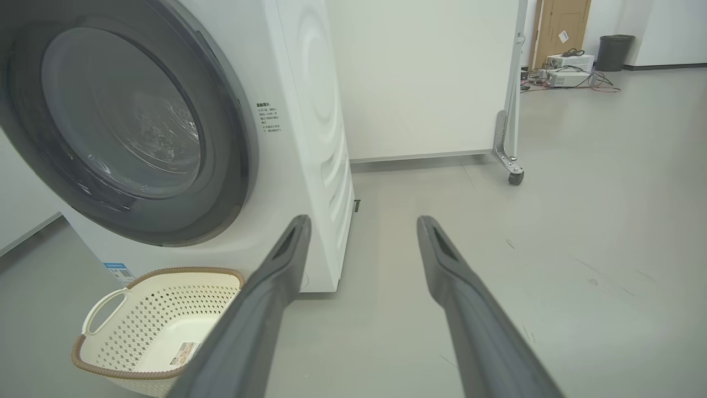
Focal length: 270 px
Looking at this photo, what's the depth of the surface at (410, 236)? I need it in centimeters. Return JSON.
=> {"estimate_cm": 84.5}
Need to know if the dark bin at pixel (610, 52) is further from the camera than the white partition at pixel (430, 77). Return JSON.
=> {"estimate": true}
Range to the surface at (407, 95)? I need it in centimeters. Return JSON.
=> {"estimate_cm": 99.2}
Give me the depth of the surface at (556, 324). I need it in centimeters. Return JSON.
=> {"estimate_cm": 55.4}
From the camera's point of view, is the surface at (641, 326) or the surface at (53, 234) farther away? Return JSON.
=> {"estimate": "surface at (53, 234)"}
